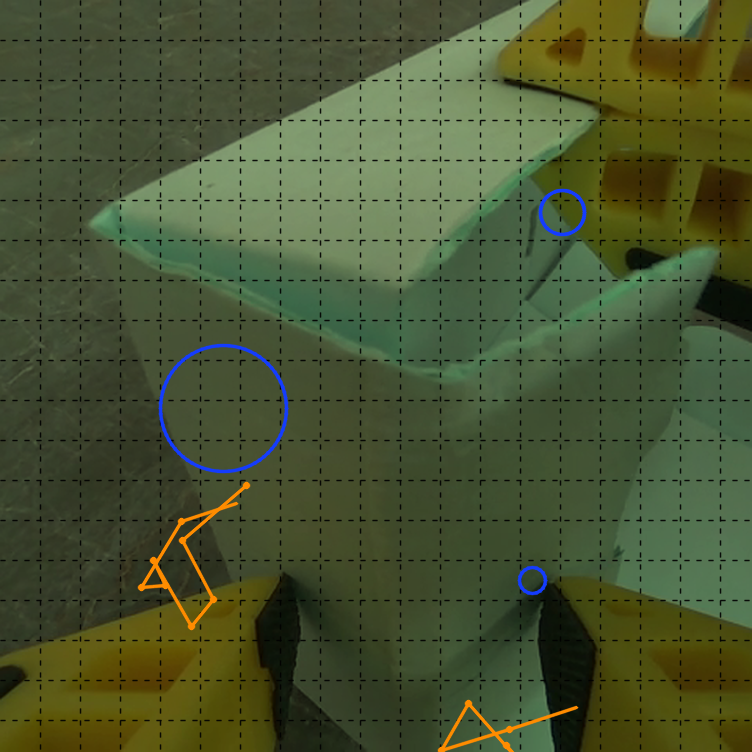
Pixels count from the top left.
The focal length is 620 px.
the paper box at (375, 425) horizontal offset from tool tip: 4 mm left
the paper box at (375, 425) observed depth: 56 mm
